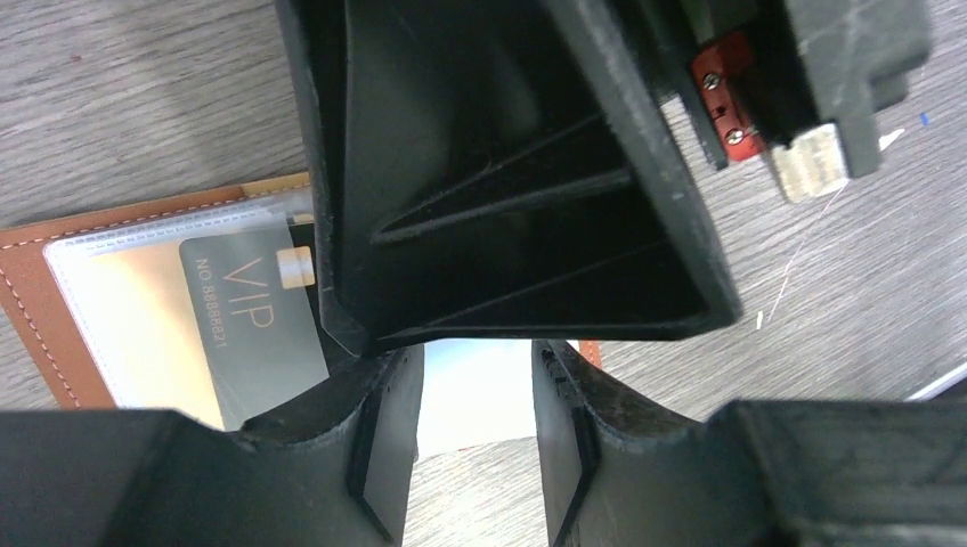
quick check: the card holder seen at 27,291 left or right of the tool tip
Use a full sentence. In this image, the card holder seen at 27,291 sits on the gripper's left.
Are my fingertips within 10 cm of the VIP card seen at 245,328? yes
